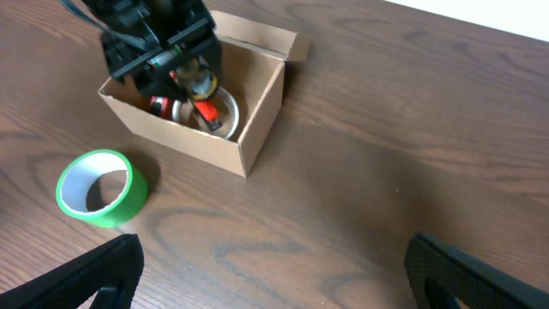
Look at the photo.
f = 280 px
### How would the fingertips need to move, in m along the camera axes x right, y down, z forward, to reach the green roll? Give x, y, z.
[-0.223, -0.024, 0.274]

